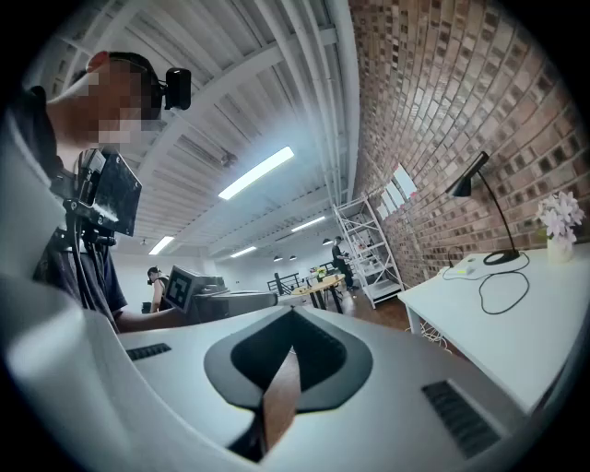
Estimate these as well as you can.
Can you tell me whether point <220, 220> or point <249, 251> is closer to the camera? Answer: point <220, 220>
need distance point <337, 182> to point <249, 251>
Report lengths in centimeters. No need to be exact. Don't use digits. Answer: three hundred sixty centimetres
Is point <341, 135> at a shallower depth than point <179, 160>? Answer: no
Compute the depth of point <243, 175> in camera coordinates. Report lengths in centimeters. No need to be exact. Don't use digits. Answer: one hundred sixty centimetres
